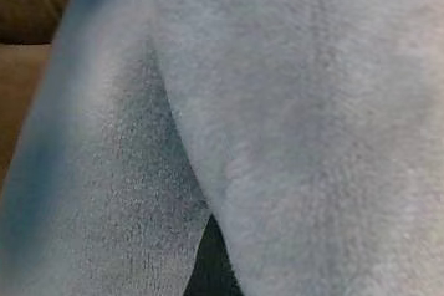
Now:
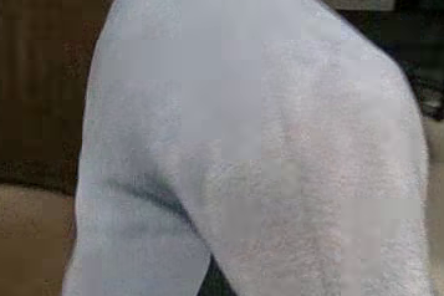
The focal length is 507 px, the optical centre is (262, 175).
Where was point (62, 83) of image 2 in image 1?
out of view
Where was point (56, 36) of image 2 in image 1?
out of view
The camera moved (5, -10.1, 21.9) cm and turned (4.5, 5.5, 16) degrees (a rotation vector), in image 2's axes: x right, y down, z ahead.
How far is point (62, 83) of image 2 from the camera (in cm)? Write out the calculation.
In image 1: out of view, so can't triangulate
Depth ≈ 69.4 cm
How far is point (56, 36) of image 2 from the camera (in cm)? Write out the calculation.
In image 1: out of view, so can't triangulate
Depth ≈ 67.9 cm
